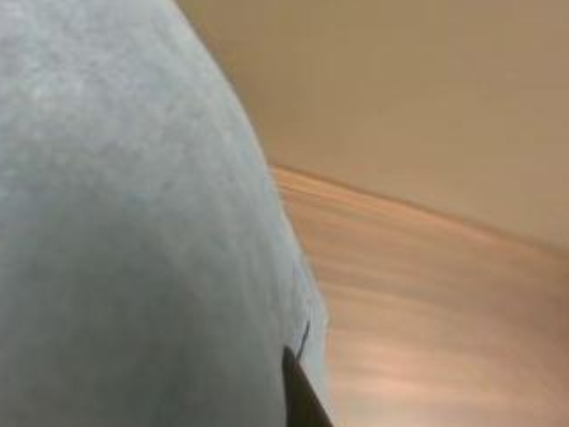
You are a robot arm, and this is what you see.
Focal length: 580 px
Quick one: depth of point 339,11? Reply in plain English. The z-distance from the camera to point 339,11 is 33 cm.
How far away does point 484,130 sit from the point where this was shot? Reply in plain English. From the look of it, point 484,130 is 45 cm from the camera.
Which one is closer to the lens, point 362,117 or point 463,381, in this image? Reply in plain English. Between point 362,117 and point 463,381, the lens is nearest to point 362,117.
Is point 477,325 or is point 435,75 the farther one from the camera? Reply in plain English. Seen from the camera, of point 477,325 and point 435,75 the further one is point 477,325.
